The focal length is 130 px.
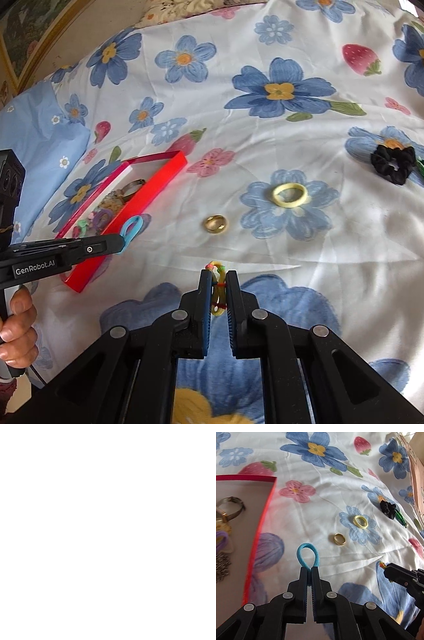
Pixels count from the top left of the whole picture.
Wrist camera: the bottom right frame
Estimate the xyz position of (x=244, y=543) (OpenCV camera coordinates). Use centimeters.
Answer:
(-11.0, 1.1, 16.3)

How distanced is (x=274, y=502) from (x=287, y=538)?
89 millimetres

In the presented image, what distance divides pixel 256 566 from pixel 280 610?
0.352 ft

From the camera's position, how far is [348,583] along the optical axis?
0.175 meters

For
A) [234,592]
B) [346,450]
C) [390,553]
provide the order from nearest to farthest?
[234,592]
[390,553]
[346,450]

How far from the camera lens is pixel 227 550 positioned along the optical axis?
0.468 feet

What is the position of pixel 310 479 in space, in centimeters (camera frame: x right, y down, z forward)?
(-2.3, -14.9, 30.8)

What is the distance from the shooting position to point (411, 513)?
0.564m

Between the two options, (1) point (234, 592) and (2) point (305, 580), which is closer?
(2) point (305, 580)

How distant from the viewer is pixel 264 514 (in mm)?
180

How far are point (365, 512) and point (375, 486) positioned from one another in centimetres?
23.1

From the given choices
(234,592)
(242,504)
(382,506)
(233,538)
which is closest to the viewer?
(234,592)

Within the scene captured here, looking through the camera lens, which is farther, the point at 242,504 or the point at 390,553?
the point at 390,553

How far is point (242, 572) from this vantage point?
0.456 ft

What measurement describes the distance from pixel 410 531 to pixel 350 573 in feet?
1.130

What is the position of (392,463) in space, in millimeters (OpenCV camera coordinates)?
(448, -432, 578)

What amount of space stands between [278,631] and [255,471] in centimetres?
34.3

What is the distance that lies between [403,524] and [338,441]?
0.467 m

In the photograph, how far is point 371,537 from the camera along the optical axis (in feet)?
0.881

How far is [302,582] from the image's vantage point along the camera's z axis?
0.312ft

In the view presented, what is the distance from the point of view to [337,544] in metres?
0.220

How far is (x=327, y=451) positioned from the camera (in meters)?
0.448

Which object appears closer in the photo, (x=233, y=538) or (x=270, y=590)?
(x=270, y=590)
